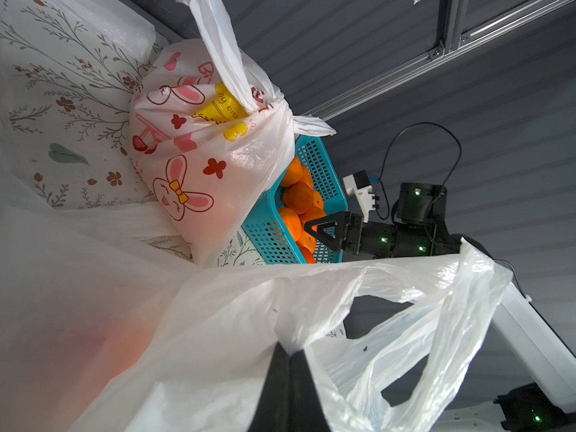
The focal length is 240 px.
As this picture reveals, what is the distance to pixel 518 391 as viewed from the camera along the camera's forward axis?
0.38 meters

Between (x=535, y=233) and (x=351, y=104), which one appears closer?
(x=535, y=233)

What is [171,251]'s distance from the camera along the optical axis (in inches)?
12.46

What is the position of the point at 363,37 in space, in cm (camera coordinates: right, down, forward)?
(17.1, -37.9, 54.9)

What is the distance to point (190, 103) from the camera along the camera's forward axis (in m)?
0.29

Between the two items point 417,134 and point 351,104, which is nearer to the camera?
point 417,134

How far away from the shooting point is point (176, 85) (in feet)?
0.97

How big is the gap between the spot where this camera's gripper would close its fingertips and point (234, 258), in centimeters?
33.8

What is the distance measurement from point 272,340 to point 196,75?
1.012 feet

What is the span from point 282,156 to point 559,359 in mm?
442

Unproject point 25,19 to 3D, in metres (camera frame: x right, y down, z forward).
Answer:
(-0.258, -0.181, 0.236)

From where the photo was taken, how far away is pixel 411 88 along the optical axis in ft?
2.28

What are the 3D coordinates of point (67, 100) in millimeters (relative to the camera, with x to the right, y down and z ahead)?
(-232, -114, 252)

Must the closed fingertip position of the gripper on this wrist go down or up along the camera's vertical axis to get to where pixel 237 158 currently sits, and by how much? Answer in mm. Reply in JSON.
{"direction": "up", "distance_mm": 113}

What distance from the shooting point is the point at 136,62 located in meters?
0.33

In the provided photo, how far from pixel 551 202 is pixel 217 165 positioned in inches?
29.09

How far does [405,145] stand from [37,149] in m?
0.76

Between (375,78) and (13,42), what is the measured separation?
0.74 meters

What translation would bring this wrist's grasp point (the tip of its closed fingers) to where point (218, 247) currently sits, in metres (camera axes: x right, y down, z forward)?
(-0.093, -0.010, 0.228)

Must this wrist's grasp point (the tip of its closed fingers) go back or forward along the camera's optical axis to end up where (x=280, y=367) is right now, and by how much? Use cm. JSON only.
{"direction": "back", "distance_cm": 1.7}

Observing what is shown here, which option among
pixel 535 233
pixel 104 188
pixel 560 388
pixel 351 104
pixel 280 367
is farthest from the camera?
pixel 351 104

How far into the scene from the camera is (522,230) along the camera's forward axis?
0.58m

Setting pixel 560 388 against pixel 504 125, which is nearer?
pixel 560 388

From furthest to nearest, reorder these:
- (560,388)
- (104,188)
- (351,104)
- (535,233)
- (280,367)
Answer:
(351,104) > (535,233) > (560,388) > (104,188) > (280,367)

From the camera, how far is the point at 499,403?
15.19 inches

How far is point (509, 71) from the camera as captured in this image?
0.59 m

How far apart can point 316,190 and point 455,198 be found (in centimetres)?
36.8
